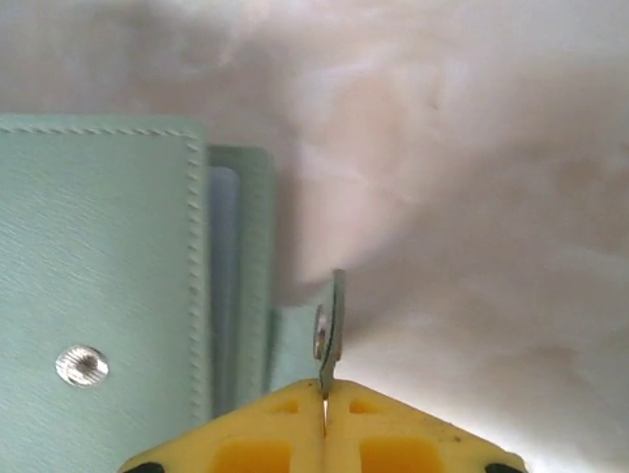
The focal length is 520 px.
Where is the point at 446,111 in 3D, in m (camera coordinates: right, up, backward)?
(0.031, 0.029, -0.117)

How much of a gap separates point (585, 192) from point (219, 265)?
0.082 m

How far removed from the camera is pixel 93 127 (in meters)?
0.101

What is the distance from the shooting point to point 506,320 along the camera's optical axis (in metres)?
0.114

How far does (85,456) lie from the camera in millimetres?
114

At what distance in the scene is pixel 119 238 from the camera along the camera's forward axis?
10.6 centimetres

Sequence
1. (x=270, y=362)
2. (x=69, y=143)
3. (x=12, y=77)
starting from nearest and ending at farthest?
(x=69, y=143)
(x=270, y=362)
(x=12, y=77)

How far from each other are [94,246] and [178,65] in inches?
2.70

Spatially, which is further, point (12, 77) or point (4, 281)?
point (12, 77)

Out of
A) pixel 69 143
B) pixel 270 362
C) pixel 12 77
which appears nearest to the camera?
pixel 69 143

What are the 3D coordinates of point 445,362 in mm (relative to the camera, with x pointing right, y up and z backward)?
(31, -29, -120)

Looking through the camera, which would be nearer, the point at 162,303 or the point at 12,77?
the point at 162,303

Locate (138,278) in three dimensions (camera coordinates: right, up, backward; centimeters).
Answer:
(-3.7, -0.9, -10.8)

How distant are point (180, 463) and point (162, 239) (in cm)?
5.3

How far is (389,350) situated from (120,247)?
0.067 meters

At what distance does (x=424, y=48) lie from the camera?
0.388ft

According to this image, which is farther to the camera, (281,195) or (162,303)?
(281,195)

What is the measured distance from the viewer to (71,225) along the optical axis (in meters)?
0.104

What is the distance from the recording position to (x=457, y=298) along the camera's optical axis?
11.8 cm

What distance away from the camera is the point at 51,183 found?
102 millimetres

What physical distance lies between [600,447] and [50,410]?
0.381ft

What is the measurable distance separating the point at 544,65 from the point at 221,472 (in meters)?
0.099

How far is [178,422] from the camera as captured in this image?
0.379ft
